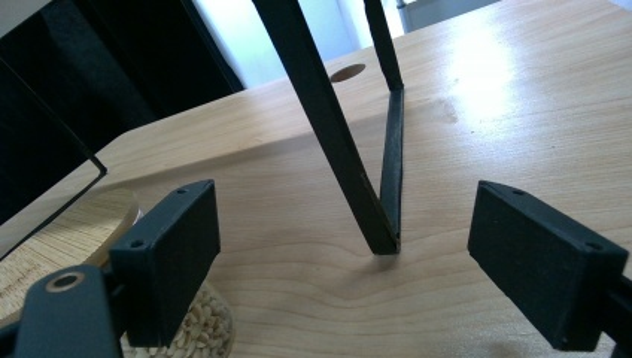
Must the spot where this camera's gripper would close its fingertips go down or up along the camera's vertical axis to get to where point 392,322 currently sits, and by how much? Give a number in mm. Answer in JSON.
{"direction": "down", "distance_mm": 53}

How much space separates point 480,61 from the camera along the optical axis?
287mm

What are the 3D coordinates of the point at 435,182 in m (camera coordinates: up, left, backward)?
(-0.002, -0.070, -0.187)

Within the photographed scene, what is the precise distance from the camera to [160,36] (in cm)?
143.2

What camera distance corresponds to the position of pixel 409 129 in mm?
245

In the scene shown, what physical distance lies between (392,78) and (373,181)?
5.09 inches

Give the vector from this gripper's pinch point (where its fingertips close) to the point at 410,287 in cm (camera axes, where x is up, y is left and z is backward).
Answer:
(-4.1, -3.3, -3.0)

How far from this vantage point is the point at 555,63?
0.775 feet

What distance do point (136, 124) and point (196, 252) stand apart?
1.71 m

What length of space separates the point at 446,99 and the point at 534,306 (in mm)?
219

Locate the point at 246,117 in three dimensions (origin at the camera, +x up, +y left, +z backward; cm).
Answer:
(8.2, 9.2, -43.6)

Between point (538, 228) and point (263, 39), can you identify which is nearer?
point (538, 228)

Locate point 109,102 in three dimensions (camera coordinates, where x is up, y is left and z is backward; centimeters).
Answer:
(34.6, 93.2, -145.9)

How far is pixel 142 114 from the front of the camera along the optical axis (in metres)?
1.56

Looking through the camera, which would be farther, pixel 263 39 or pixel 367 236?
pixel 263 39

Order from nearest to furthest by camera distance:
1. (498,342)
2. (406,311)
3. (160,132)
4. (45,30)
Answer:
(498,342)
(406,311)
(160,132)
(45,30)

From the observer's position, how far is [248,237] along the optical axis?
0.22m

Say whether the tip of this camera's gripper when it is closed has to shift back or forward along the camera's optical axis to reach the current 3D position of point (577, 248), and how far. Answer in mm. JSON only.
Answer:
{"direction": "back", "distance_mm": 56}

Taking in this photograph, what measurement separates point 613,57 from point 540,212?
226 millimetres

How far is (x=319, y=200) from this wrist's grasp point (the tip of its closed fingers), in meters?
0.11

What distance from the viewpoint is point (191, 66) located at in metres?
1.49

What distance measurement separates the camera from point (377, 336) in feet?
0.43

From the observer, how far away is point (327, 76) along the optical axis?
0.11 m

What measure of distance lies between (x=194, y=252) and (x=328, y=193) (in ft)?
0.48

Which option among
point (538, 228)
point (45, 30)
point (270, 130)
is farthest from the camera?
point (45, 30)

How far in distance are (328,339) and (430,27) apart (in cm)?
41.7

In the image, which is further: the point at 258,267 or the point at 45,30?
the point at 45,30
